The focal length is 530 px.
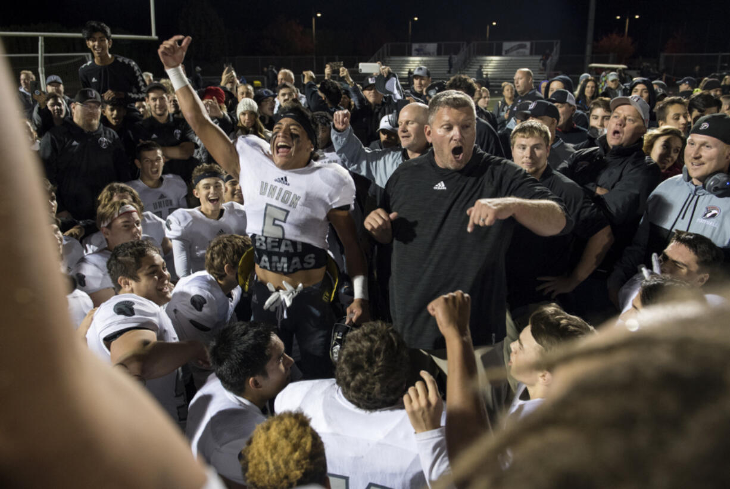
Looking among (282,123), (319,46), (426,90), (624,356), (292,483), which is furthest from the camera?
(319,46)

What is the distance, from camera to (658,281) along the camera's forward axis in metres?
2.53

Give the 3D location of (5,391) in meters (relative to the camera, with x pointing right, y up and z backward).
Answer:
(-0.16, -0.06, -0.23)

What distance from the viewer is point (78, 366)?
0.87 ft

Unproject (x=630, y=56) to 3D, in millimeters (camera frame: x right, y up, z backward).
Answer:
(26842, 19039, -53656)

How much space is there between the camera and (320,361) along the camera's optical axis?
3.32m

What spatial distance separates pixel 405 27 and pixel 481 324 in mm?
64373

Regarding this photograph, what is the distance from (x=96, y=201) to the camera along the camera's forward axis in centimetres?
489

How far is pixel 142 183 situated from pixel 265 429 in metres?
3.93

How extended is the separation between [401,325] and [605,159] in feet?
7.28

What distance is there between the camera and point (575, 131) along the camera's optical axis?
19.2 ft

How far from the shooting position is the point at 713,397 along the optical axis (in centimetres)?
27

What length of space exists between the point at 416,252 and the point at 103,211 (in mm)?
2335

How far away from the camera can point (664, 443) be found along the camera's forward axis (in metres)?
0.27

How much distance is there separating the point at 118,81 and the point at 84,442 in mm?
6890

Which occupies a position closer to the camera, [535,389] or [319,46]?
[535,389]

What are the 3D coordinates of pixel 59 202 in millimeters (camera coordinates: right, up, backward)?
(-2892, 400, -5016)

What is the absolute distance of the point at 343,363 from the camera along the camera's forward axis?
7.46 feet

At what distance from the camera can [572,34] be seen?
59.9m

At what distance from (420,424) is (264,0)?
59749mm

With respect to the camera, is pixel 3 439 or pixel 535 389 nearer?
pixel 3 439

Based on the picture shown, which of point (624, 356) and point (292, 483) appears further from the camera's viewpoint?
point (292, 483)

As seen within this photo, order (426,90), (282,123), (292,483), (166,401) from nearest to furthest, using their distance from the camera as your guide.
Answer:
(292,483), (166,401), (282,123), (426,90)
